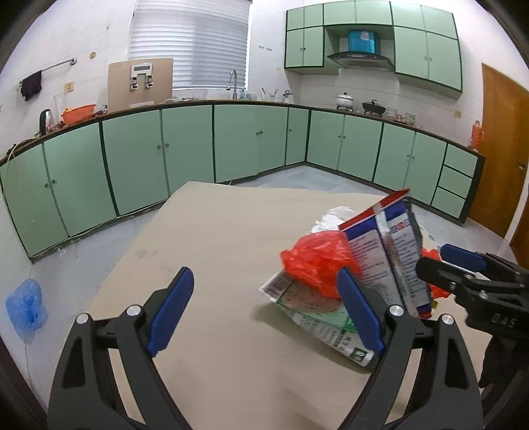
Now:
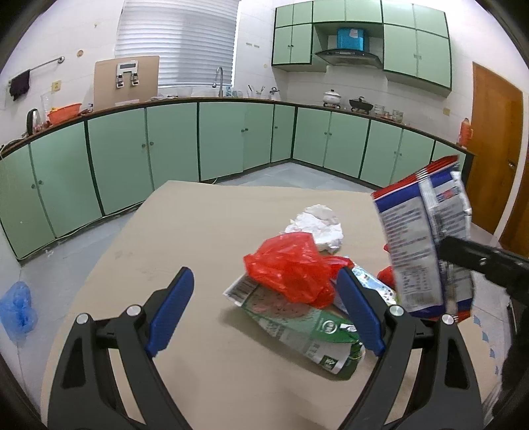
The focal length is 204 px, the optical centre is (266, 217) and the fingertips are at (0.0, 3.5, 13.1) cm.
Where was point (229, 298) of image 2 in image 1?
[264, 294]
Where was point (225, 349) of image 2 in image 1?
[251, 346]
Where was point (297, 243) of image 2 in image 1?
[330, 241]
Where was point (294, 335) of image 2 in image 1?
[327, 329]
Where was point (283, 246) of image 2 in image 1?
[318, 244]
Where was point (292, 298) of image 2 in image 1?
[325, 293]
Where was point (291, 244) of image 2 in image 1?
[325, 241]
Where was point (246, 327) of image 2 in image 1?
[278, 323]
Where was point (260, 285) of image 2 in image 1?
[295, 282]
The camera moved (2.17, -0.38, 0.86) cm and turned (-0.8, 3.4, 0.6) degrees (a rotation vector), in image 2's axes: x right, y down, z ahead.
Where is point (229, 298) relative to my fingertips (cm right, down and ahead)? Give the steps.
Same point in image 1: (264, 294)
Lens distortion: too large to triangulate
Estimated depth: about 17.6 cm
Right of the camera: about -3.4 cm
Down from the camera: about 7.5 cm
From the fingertips = (right, down, depth) - fingertips = (-3.4, 7.5, 17.6) - (0.0, 3.5, 13.1) = (-3.4, 4.0, 4.5) cm
Between the fingers? no
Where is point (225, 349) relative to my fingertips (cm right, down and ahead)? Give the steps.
Same point in image 1: (251, 346)
Lens distortion: too large to triangulate
Estimated depth: about 15.9 cm
Right of the camera: about -3.8 cm
Down from the camera: about 12.3 cm
From the fingertips = (right, down, depth) - fingertips = (-3.8, 12.3, 15.9) - (0.0, 3.5, 13.1) = (-3.8, 8.8, 2.8) cm
Between the fingers? no
